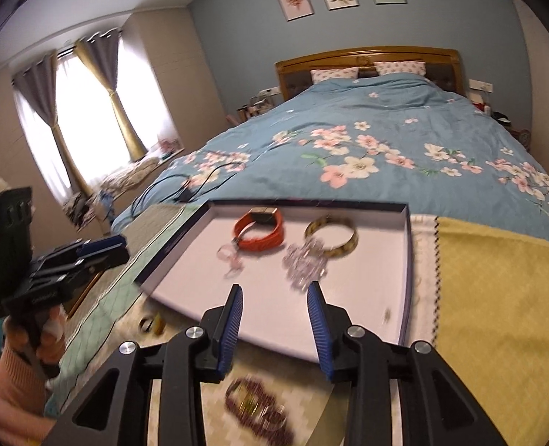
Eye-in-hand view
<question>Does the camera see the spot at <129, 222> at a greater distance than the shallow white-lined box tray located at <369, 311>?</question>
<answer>yes</answer>
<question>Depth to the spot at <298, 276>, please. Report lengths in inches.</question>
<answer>9.1 inches</answer>
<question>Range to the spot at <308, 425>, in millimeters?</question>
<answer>113 millimeters</answer>
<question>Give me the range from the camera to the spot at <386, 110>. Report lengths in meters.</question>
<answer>0.989 meters</answer>
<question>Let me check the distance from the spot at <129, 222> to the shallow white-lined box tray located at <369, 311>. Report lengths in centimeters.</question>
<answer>99.6 centimeters</answer>
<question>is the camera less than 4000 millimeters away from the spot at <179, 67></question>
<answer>yes</answer>
